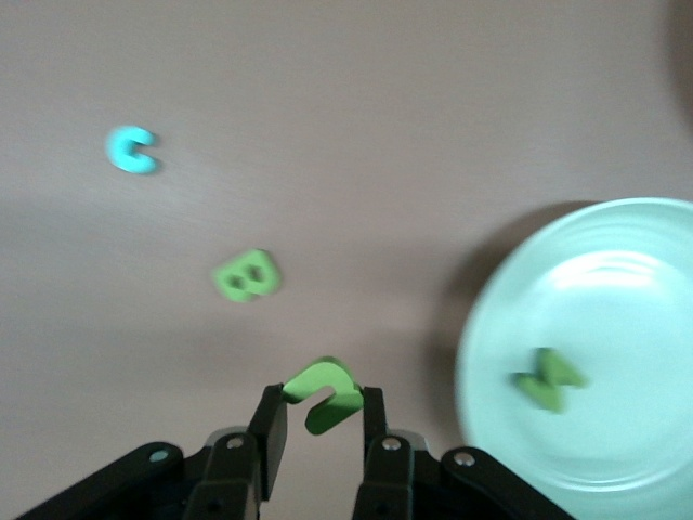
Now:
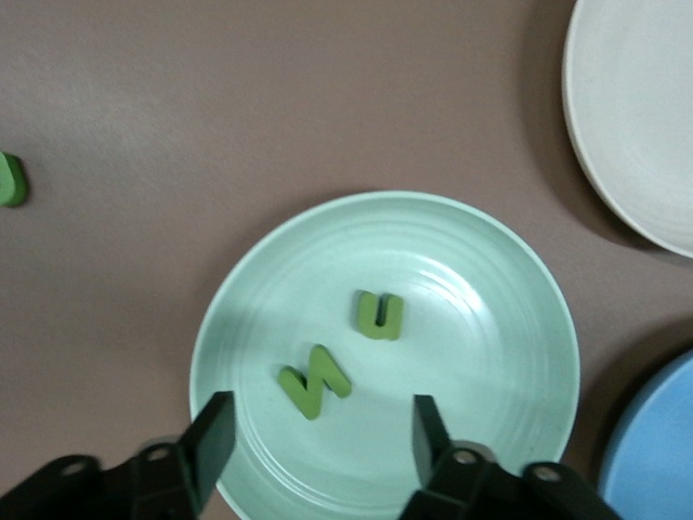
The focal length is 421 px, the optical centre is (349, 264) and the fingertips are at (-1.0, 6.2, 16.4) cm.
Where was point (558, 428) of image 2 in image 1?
out of view
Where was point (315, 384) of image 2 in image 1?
[552, 382]
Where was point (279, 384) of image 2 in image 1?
[520, 389]
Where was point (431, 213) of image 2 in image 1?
[647, 213]
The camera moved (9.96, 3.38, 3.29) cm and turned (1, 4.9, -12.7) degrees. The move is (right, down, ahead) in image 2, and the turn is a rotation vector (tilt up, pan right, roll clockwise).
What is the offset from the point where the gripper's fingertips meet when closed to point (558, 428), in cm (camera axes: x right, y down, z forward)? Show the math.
Same point in image 1: out of view, so can't triangulate
Depth ≈ 22.3 cm
Right of the camera ≈ 11.2 cm
Down from the camera ≈ 8.8 cm
From the fingertips = (right, down, depth) - fingertips = (11.2, 8.8, 22.3) - (-1.0, 6.2, 16.4) = (12.2, 2.6, 5.9) cm
If I closed now, would that point be between the fingertips? no
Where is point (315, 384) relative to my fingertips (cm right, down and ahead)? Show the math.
Same point in image 1: (552, 382)
Lens distortion: small
With the camera's turn undone = (552, 382) rotated by (-1, -4.9, 12.7) degrees = (480, 423)
Shift in x = 480 - 315 = 165 px
Pixels from centre = 480 - 349 = 131 px
Depth = (focal length · move right - pixels from centre · move ahead) / shift = (421 · 9.96 - 131 · 3.29) / 165 = (4193.16 - 430.99) / 165 = 3762.17 / 165 = 22.8 cm
Right of the camera = (x - centre x) · depth / focal length = (315 - 349) · 22.8 / 421 = -1.8 cm
Down from the camera = (y - centre y) · depth / focal length = (384 - 264) · 22.8 / 421 = 6.5 cm
From the fingertips = (right, down, depth) - fingertips = (-1.8, 6.5, 22.8) - (-1.0, 6.2, 16.4) = (-0.8, 0.3, 6.4) cm
If I closed now, would that point be between the fingertips? no
